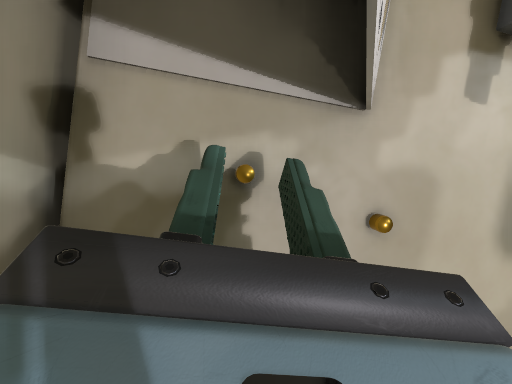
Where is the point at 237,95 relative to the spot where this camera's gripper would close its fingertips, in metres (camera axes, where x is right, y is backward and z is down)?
(-0.011, -0.031, -0.053)

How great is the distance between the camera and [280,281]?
6.1 cm

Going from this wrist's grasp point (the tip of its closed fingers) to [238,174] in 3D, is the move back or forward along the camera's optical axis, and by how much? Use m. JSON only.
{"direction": "forward", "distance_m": 0.024}

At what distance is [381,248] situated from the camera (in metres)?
0.207

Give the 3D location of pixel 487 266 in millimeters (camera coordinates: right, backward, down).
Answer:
(193, -220, 62)

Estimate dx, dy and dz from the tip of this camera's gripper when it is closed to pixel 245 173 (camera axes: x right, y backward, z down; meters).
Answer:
(-0.005, -0.023, 0.002)

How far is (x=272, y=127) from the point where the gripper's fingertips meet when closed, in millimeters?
49

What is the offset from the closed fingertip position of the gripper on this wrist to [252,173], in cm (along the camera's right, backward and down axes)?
(-0.1, -2.5, 0.2)

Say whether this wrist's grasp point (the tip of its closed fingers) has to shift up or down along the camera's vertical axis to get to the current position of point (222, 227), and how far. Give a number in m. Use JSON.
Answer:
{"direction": "down", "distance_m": 0.040}

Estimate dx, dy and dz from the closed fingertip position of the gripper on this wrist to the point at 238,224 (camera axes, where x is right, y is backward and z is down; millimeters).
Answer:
(-11, -39, 38)

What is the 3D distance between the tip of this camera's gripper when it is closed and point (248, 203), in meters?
0.045

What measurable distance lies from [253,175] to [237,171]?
1.1 cm

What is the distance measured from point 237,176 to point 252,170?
0.43 inches

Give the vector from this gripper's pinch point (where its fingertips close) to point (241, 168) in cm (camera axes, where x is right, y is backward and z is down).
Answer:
(-0.8, -2.4, -0.1)

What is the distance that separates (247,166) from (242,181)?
0.011m

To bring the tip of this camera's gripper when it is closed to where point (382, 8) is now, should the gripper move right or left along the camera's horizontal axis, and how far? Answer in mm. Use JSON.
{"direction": "right", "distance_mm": 55}

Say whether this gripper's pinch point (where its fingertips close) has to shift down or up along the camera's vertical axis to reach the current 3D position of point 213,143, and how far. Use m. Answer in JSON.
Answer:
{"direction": "up", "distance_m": 0.019}

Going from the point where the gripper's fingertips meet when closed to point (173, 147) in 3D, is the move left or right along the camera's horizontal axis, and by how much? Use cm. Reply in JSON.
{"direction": "left", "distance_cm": 5.5}

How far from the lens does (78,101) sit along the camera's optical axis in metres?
0.171

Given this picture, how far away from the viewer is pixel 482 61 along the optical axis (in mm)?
203
